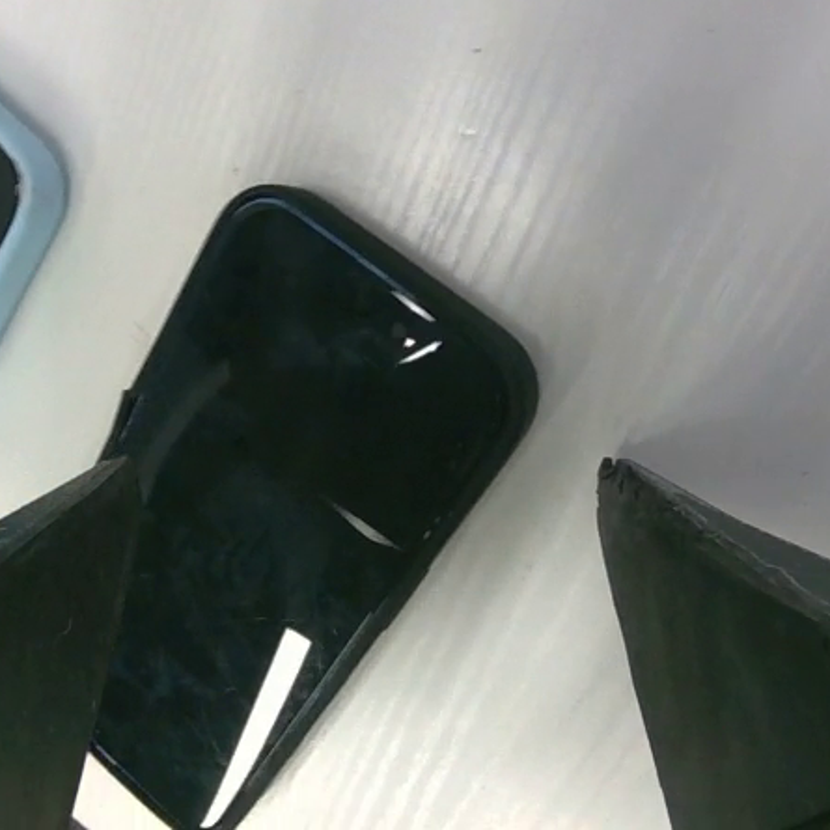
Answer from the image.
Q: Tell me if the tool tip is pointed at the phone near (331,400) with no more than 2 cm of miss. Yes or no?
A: Yes
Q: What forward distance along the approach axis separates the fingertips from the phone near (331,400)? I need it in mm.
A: 20 mm
